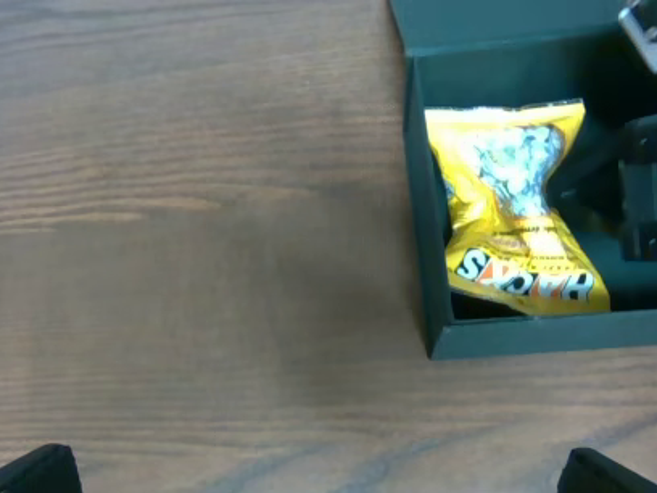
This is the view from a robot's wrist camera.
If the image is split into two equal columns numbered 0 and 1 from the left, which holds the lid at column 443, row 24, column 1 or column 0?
Column 1.
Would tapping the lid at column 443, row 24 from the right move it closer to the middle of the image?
Yes.
